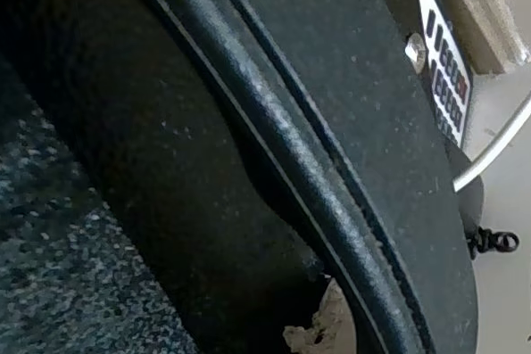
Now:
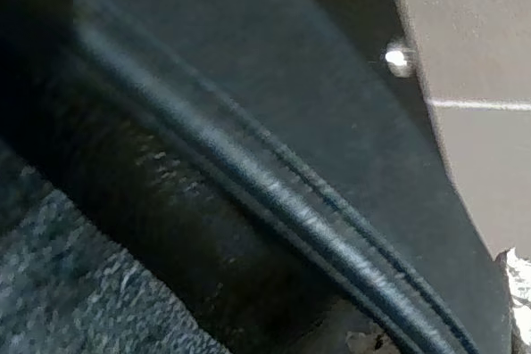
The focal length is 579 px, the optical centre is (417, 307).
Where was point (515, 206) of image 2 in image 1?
out of view
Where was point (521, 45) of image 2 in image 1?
out of view
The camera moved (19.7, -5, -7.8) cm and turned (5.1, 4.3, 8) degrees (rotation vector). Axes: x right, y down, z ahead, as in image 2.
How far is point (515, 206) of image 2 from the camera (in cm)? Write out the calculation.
In image 1: out of view, so can't triangulate
Estimated depth ≈ 45.6 cm
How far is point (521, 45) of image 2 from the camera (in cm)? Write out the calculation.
In image 1: out of view, so can't triangulate
Estimated depth ≈ 37.6 cm
